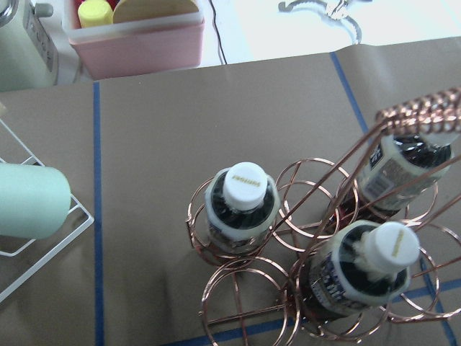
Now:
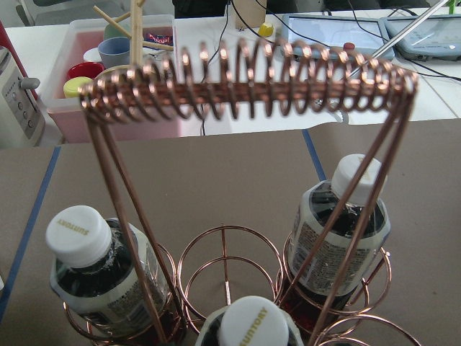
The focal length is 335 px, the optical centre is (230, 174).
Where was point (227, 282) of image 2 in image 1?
[285, 201]
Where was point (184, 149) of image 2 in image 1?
[222, 79]
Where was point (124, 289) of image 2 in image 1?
[271, 220]
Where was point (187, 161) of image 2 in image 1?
[227, 92]
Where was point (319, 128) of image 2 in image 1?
[346, 51]
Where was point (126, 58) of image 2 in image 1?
out of view
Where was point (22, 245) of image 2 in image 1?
[97, 182]
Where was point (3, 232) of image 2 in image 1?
[73, 171]
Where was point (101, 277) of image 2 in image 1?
[256, 214]
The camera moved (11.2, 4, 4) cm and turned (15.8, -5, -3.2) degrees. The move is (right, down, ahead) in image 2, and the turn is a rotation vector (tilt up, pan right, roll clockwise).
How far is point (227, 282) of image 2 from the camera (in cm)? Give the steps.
Match in image 1: (285, 201)
Lens distortion: small
Corrected for the turn = (285, 201) rotated by (-15.8, 5, 3.2) degrees = (316, 304)
Shift in x = 316 - 227 = 89 px
Pixels from centre = 316 - 230 = 86 px
Depth = (focal length · move right - pixels from centre · move ahead) / shift = (335 · 11.2 - 86 · 4) / 89 = (3752 - 344) / 89 = 3408 / 89 = 38.3 cm
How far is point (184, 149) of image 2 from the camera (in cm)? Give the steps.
Match in image 1: (222, 79)
Lens distortion: small
Corrected for the turn = (222, 79) rotated by (-15.8, 5, 3.2) degrees = (254, 174)
Shift in x = 254 - 184 = 70 px
Pixels from centre = 254 - 230 = 24 px
Depth = (focal length · move right - pixels from centre · move ahead) / shift = (335 · 11.2 - 24 · 4) / 70 = (3752 - 96) / 70 = 3656 / 70 = 52.2 cm
